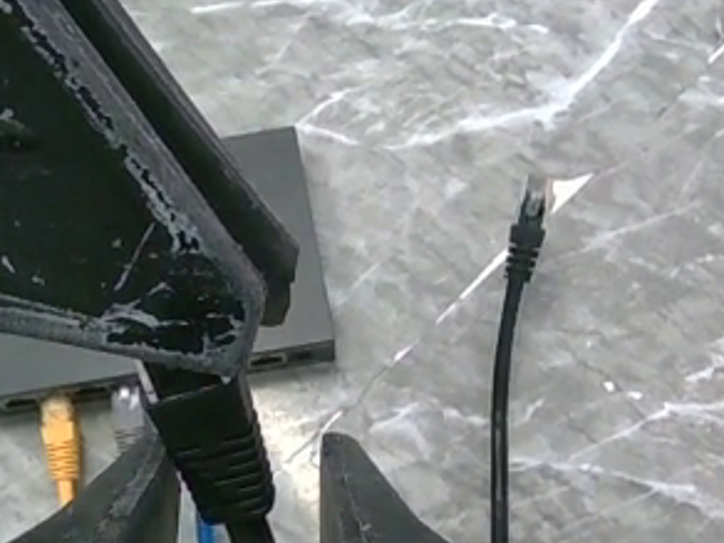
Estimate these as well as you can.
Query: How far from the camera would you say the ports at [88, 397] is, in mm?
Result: 390 mm
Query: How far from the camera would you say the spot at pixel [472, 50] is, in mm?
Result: 468 mm
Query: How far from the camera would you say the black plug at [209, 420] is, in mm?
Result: 130 mm
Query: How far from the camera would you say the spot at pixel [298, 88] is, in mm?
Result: 459 mm
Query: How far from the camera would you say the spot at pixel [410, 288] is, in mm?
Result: 420 mm
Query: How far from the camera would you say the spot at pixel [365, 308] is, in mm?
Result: 416 mm
